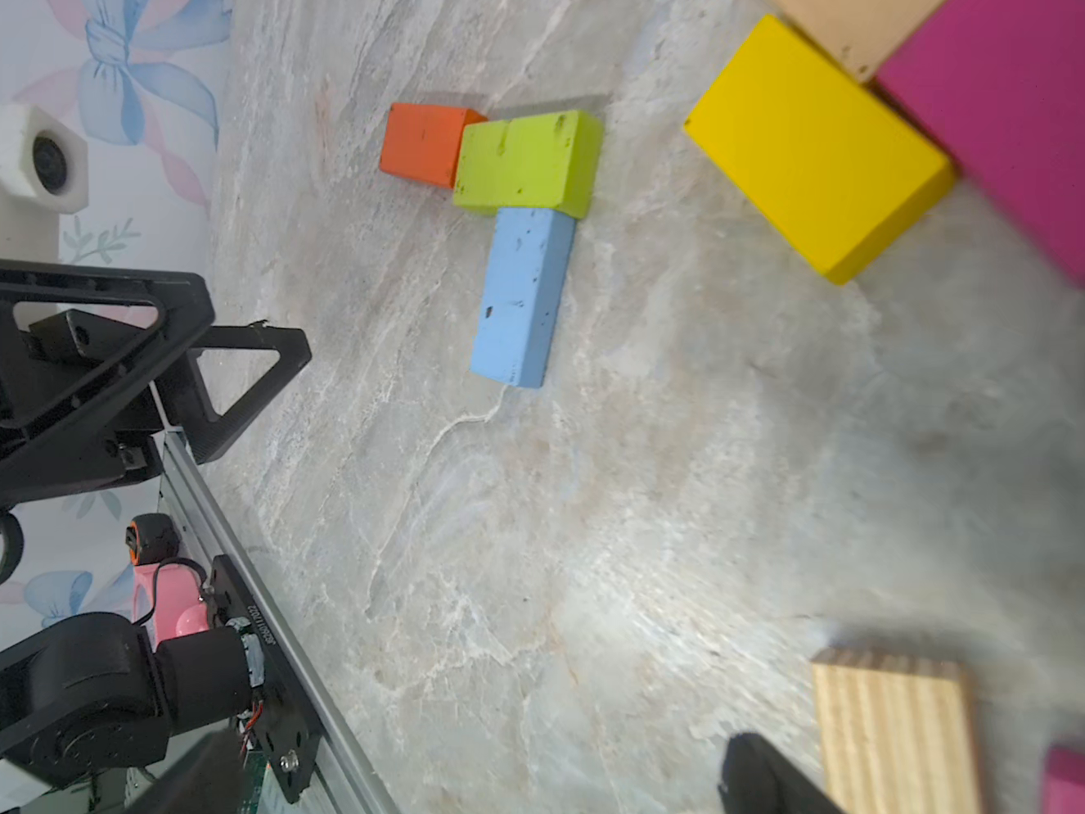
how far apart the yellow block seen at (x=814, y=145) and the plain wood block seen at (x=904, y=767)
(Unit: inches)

5.5 inches.

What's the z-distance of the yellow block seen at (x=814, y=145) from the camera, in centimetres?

13.6 centimetres.

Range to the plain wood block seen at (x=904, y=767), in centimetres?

12.5 centimetres.

